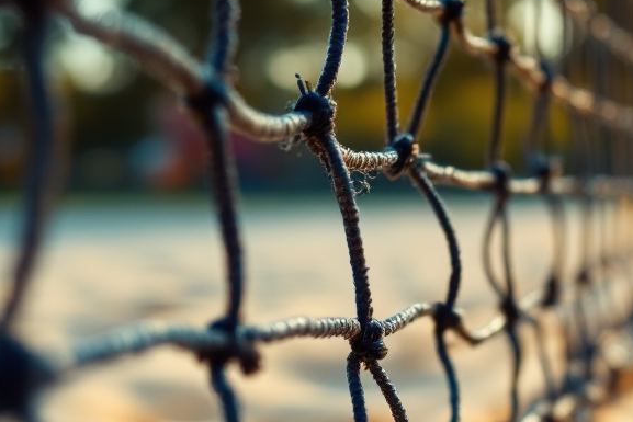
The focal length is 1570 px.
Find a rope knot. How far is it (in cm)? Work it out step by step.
Location: (9, 376)
Endpoints: (4, 414), (14, 337)
Size in the image = sqrt((14 - 4)^2 + (414 - 337)^2) = 78 px
Actual size ≈ 2.0 cm
Distance from the camera = focal length * actual size / size in the image = 1570 * 2.0 / 78 = 40.3 cm
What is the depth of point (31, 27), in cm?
41.0
